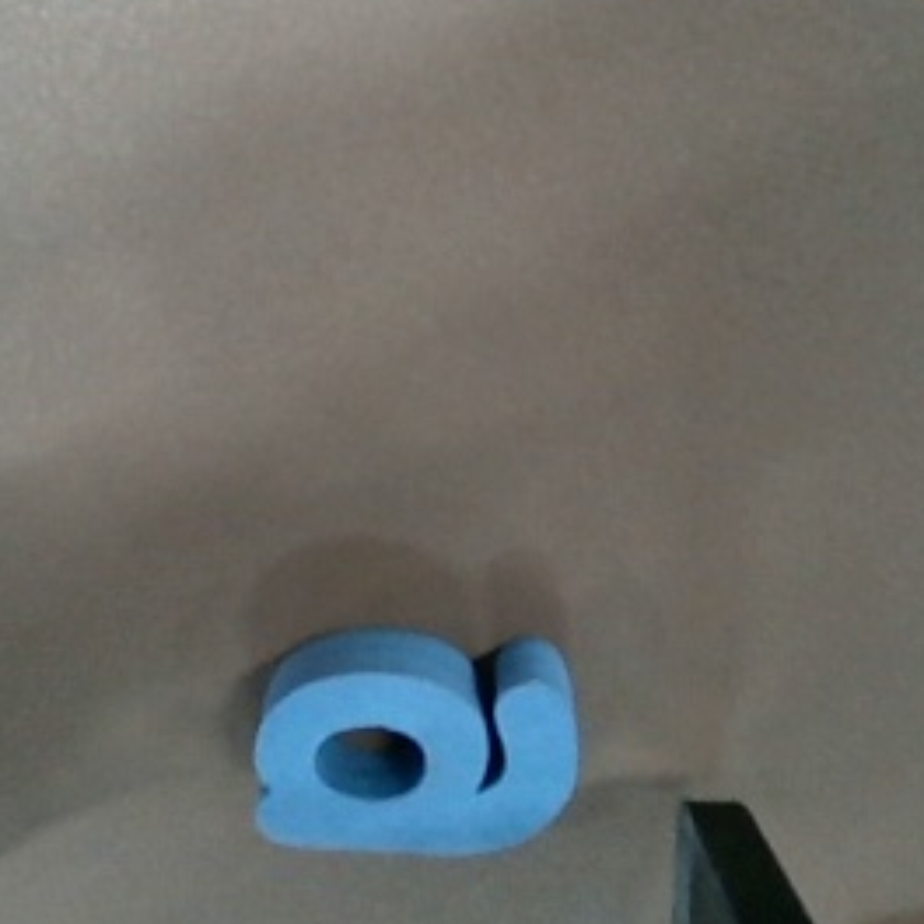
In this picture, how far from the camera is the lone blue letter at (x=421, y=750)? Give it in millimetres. ~143 millimetres.
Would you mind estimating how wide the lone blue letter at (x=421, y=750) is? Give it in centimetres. ~3.3 centimetres.
